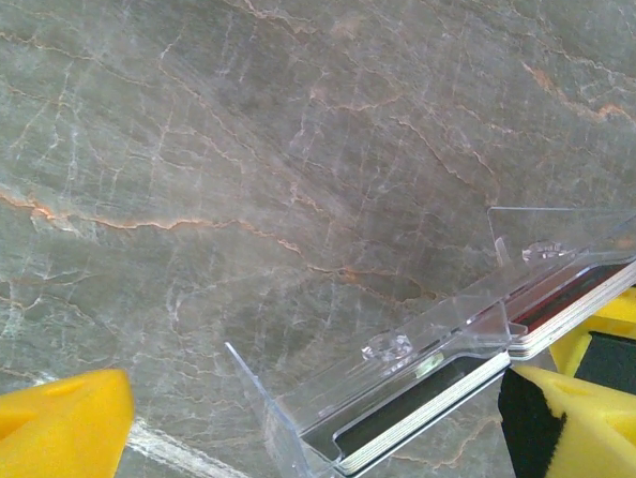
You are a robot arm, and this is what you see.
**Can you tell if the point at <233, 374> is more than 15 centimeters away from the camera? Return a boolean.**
true

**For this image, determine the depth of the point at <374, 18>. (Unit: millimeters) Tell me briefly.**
The camera is separated from the point at <374, 18> by 248 millimeters.

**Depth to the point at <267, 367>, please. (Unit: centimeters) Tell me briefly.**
The depth of the point at <267, 367> is 23.7 centimeters.

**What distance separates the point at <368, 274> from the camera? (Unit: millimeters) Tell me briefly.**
The camera sees the point at <368, 274> at a depth of 261 millimeters.

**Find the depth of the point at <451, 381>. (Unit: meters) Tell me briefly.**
The point at <451, 381> appears at a camera distance of 0.171 meters.

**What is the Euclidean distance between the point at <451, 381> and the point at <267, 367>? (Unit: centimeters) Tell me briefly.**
The estimated distance from the point at <267, 367> to the point at <451, 381> is 10.7 centimeters.

